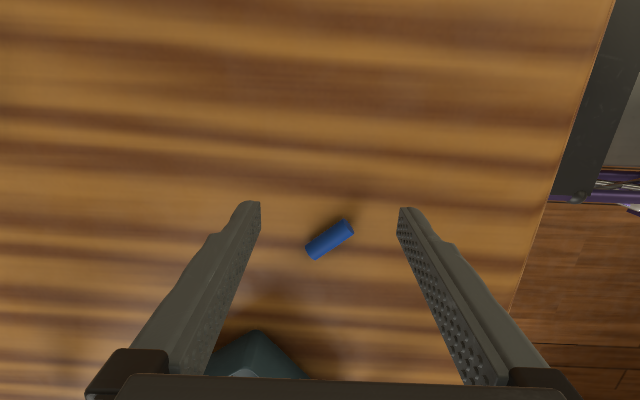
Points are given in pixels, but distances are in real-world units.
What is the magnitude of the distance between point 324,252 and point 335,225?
0.024m

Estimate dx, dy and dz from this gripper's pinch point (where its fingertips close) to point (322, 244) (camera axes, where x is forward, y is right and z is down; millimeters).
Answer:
(84, -3, 26)

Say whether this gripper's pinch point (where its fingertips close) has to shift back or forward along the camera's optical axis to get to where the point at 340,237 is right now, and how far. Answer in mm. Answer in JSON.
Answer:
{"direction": "forward", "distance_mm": 81}

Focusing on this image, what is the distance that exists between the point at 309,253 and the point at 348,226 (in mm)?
39

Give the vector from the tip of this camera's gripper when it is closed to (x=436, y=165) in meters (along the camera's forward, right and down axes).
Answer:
(0.073, 0.085, -0.037)

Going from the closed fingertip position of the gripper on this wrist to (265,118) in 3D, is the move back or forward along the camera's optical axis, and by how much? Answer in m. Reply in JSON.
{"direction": "forward", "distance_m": 0.062}

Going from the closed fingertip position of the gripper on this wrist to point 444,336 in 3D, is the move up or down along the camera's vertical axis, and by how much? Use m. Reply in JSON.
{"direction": "down", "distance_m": 0.035}

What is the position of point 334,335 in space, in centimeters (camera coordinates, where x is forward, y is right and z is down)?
(30.8, 1.4, 13.4)

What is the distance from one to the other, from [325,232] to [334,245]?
0.013 meters

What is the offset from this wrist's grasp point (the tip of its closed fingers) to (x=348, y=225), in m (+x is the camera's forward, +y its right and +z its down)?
(0.086, 0.018, 0.011)

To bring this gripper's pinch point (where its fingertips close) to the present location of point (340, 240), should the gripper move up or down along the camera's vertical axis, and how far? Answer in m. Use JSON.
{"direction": "down", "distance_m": 0.023}

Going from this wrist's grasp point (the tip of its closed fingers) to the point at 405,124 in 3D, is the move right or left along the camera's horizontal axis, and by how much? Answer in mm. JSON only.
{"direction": "right", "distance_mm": 58}

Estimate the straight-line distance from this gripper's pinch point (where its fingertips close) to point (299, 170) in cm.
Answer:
8.6

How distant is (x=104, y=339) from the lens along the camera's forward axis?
1.030 feet

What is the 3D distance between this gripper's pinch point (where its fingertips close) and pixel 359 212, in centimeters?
9.3

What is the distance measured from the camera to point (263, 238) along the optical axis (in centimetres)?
26.8

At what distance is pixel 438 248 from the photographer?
0.124 m

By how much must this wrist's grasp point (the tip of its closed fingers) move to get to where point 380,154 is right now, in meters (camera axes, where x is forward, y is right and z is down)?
(0.071, 0.041, -0.045)

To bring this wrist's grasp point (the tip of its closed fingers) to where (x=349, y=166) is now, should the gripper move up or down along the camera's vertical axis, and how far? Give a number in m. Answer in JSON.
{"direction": "up", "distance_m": 0.036}

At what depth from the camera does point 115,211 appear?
26.0 cm
